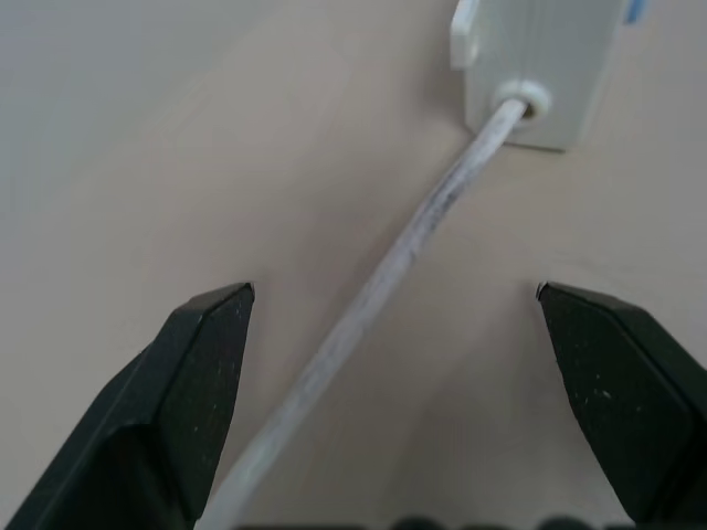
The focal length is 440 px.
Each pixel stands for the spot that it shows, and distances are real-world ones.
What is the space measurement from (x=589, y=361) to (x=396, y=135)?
89 mm

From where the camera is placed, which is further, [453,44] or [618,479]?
[453,44]

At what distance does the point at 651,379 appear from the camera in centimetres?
6.4

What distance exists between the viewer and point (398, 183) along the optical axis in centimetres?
13.0

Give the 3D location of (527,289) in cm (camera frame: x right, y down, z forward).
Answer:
(4.5, 0.6, 11.2)

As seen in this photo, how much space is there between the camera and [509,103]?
11.4cm

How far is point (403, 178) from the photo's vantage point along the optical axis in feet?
0.43

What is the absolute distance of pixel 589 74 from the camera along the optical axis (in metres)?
0.10

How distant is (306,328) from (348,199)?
0.04 meters

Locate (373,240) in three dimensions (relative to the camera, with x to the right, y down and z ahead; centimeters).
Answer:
(0.6, -0.7, 12.2)

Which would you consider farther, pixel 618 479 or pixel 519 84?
pixel 519 84

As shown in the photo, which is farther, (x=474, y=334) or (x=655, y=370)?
(x=474, y=334)

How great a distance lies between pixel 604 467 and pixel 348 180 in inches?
3.83

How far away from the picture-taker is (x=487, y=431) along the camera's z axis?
0.10 m

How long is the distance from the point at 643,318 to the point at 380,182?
0.262 ft

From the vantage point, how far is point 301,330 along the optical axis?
11.2cm

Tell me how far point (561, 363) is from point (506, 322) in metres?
0.02

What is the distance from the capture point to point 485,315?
0.11 meters

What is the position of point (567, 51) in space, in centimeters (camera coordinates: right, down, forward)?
(4.9, -5.0, 9.9)

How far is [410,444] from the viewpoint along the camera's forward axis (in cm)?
9.6

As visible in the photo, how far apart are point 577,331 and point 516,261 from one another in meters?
0.03
